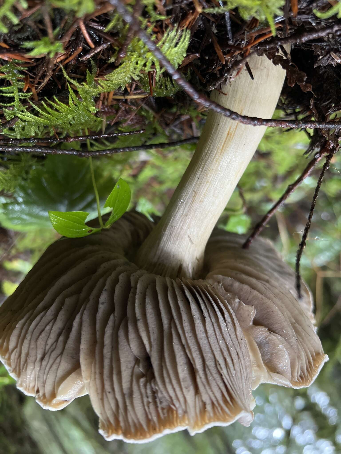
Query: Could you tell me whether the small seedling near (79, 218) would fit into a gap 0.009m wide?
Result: No
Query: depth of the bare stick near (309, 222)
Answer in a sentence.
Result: Seen from the camera, the bare stick near (309, 222) lies at a depth of 0.117m.
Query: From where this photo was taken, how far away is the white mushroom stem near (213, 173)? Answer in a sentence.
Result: The depth of the white mushroom stem near (213, 173) is 0.114m.
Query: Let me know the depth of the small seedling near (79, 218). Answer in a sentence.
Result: The depth of the small seedling near (79, 218) is 0.113m.
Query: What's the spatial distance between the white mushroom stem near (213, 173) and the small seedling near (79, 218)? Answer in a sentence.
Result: The Euclidean distance from the white mushroom stem near (213, 173) to the small seedling near (79, 218) measures 0.039m.
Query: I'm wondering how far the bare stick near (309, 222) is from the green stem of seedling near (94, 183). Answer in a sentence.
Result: The straight-line distance between the green stem of seedling near (94, 183) and the bare stick near (309, 222) is 0.065m.
